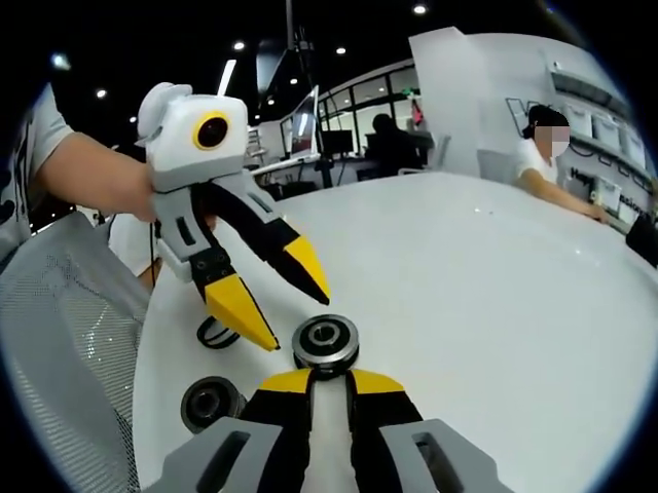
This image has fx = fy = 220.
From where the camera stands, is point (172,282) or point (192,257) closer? Point (192,257)
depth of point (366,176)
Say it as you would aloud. Seventy-eight inches
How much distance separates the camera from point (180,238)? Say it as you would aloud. Four inches
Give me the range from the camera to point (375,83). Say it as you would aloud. One hundred five inches
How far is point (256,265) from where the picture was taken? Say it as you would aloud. Ten inches
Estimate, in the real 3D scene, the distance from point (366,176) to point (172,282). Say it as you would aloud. Seventy-nine inches
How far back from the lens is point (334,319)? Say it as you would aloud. Five inches
